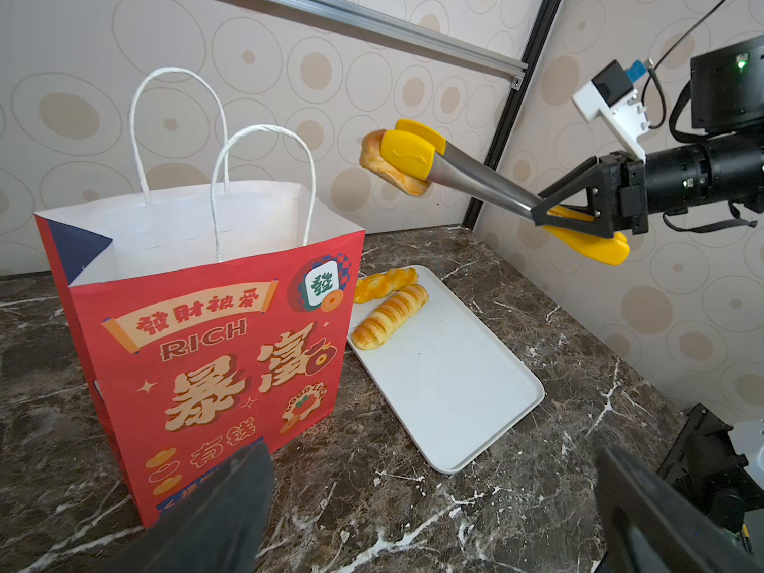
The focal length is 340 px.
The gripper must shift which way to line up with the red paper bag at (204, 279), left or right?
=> Left
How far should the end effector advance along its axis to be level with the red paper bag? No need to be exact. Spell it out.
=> One hundred thirty-three millimetres
